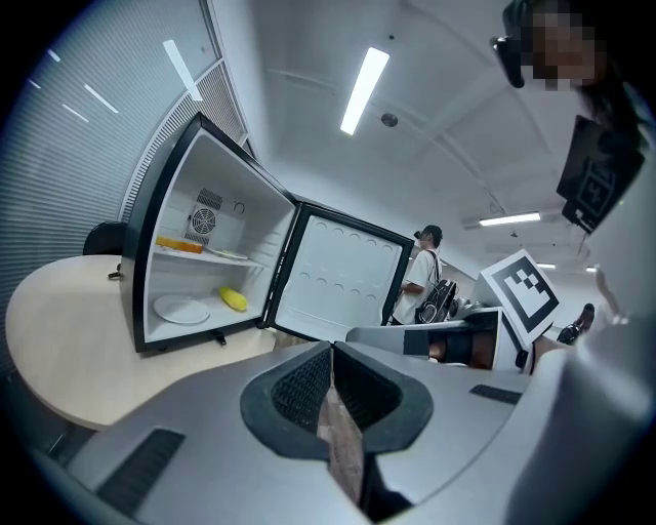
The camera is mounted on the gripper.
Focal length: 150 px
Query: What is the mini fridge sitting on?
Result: The mini fridge is on a light wood-coloured table.
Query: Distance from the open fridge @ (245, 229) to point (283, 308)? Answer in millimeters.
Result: about 352 millimetres
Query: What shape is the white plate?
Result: The white plate is round.
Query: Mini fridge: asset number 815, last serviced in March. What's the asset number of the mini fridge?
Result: 815
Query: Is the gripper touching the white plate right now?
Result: No, not touching it
